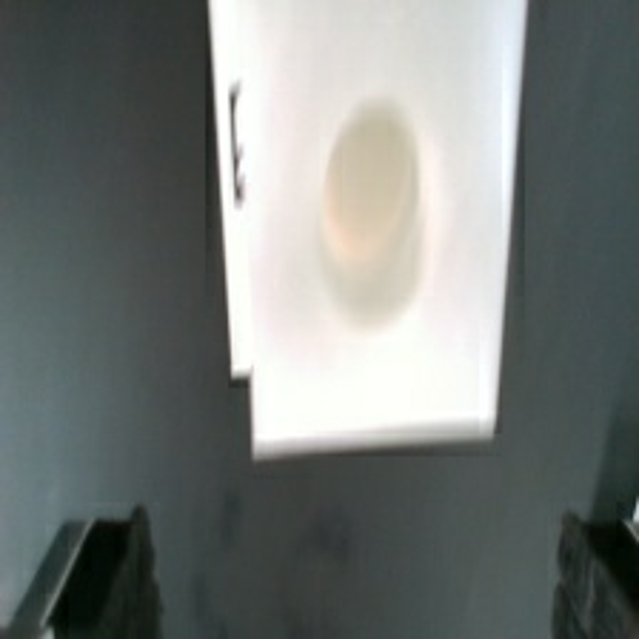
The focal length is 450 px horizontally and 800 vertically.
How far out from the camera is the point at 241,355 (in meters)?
0.171

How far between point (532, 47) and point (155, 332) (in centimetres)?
14.4

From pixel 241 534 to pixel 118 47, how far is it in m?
0.113

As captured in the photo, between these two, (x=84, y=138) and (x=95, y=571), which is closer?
(x=95, y=571)

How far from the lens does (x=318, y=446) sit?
0.592ft

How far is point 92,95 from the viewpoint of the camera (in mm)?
149

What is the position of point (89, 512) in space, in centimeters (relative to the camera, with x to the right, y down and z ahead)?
(-9.4, 4.5, 18.2)

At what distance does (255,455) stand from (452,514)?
8.3 centimetres

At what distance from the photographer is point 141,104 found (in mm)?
150

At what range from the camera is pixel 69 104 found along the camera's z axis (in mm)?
149

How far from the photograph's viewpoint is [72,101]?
14.9 centimetres

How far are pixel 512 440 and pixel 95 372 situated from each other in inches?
6.43

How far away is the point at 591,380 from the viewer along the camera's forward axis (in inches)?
7.05

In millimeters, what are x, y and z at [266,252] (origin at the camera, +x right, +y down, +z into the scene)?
(-21, -13, 166)

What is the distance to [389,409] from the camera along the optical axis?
0.592ft

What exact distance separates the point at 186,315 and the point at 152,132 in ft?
0.125

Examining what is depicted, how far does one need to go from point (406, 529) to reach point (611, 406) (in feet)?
0.285

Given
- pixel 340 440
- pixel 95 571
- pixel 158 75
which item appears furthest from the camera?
pixel 340 440

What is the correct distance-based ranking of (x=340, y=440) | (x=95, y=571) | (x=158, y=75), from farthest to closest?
1. (x=340, y=440)
2. (x=158, y=75)
3. (x=95, y=571)

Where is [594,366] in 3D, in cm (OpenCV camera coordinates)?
(10.6, 1.2, 17.8)

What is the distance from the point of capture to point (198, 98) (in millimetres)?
151

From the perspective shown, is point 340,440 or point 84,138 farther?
point 340,440

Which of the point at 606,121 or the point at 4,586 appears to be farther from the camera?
the point at 4,586
